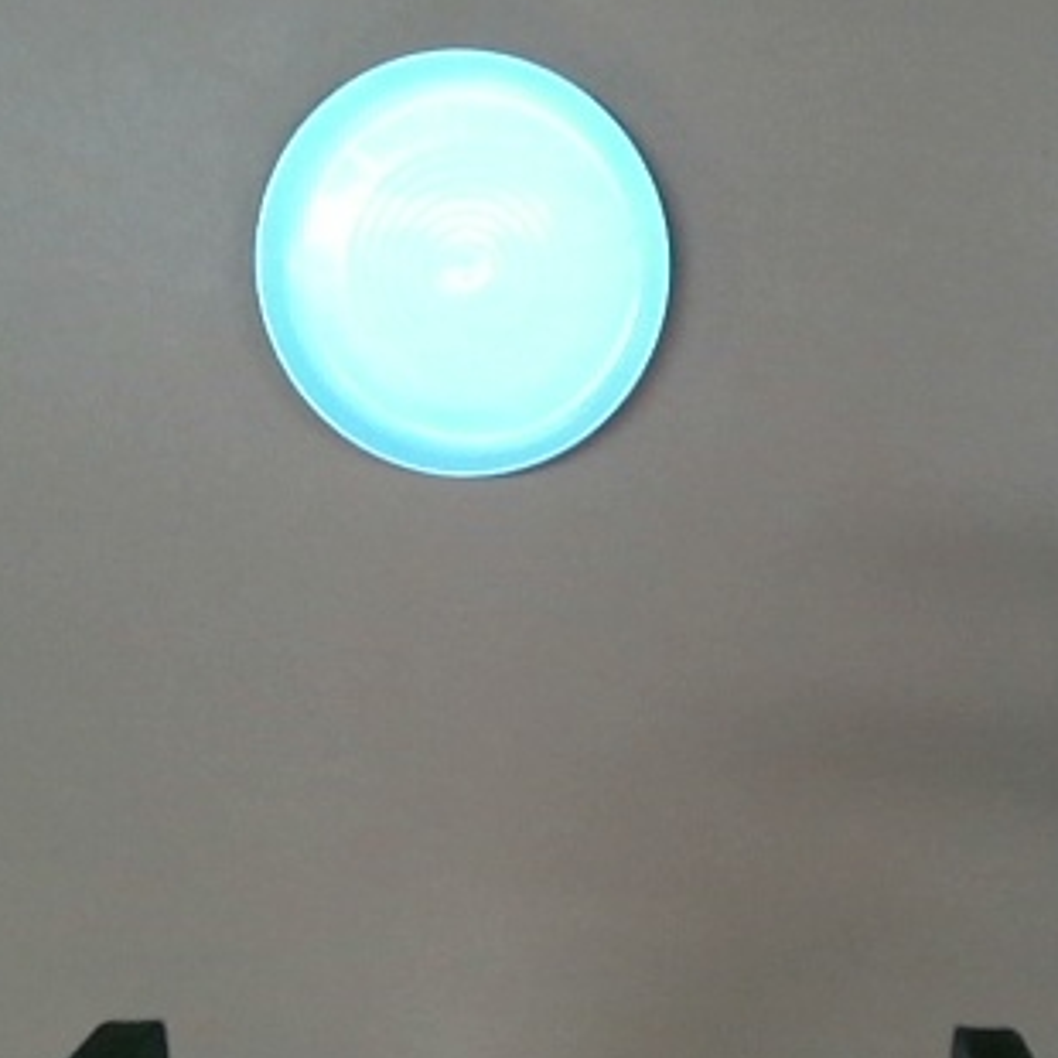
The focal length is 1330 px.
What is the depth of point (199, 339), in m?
0.614
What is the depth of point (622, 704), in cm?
64.3
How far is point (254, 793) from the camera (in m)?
0.657
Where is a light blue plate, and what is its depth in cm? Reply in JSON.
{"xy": [462, 213], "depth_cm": 59.0}
